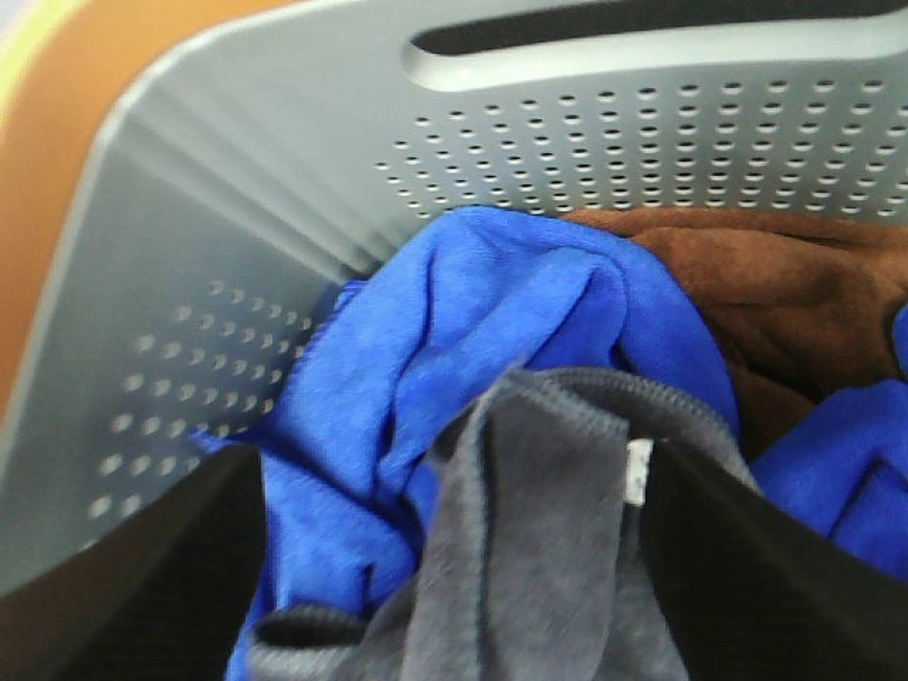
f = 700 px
To line the gripper up with the grey perforated basket at (x=268, y=185), it should move 5 cm left and 3 cm up.
Depth-wise, along the approach, the grey perforated basket at (x=268, y=185) lies in front of the fingers by 11 cm.
With respect to the fingers, the slate-grey towel at (x=545, y=545) is located on the right.
In the camera picture, the jaws need to travel toward the slate-grey towel at (x=545, y=545) by going down.
For alignment with the brown cloth at (x=766, y=298), the direction of travel is right.
In the gripper's forward direction, the gap from the tips to the slate-grey towel at (x=545, y=545) measures 2 cm.
The camera is separated from the bright blue cloth at (x=470, y=327) by 23 cm.
The scene depth at the brown cloth at (x=766, y=298) is 23 cm.
